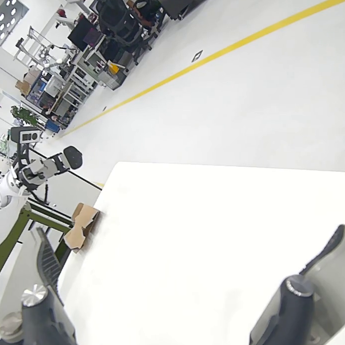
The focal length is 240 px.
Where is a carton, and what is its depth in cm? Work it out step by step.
Pixel: (83, 227)
Endpoints: (70, 248), (90, 205)
Apparent span = √((90 - 70)² + (248 - 205)²) = 47 px
True span ≈ 15.5 cm
Depth = focal length · true span / apparent span = 240 · 15.5 / 47 = 79.1 cm
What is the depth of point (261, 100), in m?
1.469
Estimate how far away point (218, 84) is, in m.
1.919
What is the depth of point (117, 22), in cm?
325.5
